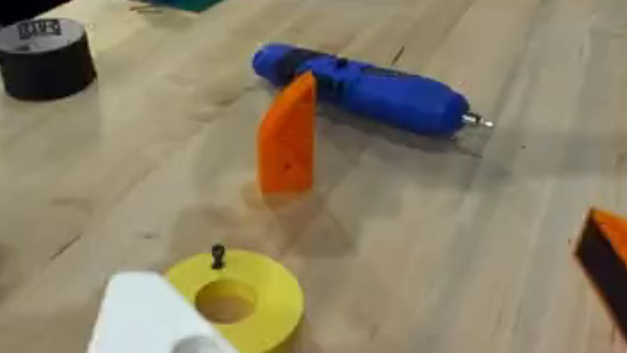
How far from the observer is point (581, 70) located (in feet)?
2.21

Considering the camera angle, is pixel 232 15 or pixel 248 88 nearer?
pixel 248 88

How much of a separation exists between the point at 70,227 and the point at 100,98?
0.638ft

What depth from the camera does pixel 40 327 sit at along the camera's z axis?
371mm

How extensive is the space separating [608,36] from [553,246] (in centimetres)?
40.1

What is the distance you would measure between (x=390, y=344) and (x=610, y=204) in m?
0.22

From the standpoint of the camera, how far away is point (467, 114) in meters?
0.56

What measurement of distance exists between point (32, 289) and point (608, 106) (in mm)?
514

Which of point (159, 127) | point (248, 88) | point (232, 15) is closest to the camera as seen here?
point (159, 127)

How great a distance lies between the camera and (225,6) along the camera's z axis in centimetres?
81.2

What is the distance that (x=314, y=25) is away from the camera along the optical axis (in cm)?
76.1

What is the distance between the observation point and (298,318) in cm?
36.4

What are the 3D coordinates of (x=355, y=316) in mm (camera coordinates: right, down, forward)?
(25, 84, 388)

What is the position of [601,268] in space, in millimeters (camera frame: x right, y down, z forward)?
(85, 27, 196)

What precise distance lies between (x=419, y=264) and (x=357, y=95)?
7.51 inches

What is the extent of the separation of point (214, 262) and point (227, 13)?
18.57 inches

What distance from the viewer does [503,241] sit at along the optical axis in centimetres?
44.9

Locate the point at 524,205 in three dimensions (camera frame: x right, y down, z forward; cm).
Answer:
(15.4, 2.2, 48.4)

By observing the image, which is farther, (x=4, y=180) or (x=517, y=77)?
(x=517, y=77)

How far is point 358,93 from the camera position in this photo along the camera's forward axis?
22.19 inches

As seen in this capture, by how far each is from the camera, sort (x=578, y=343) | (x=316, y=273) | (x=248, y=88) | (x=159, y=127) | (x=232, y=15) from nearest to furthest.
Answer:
(x=578, y=343), (x=316, y=273), (x=159, y=127), (x=248, y=88), (x=232, y=15)

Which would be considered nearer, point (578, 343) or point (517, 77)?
point (578, 343)

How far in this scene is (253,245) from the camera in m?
0.44
